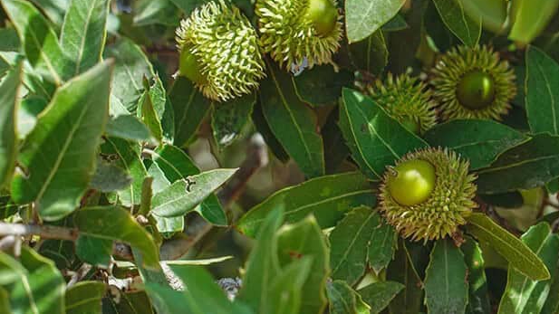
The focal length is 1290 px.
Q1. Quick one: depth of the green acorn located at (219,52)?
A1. Maybe 381 mm.

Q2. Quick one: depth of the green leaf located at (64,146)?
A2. Maybe 322 mm.

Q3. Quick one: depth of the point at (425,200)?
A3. Maybe 367 mm.

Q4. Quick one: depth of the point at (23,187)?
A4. Maybe 327 mm.

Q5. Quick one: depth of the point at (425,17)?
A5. Maybe 442 mm.

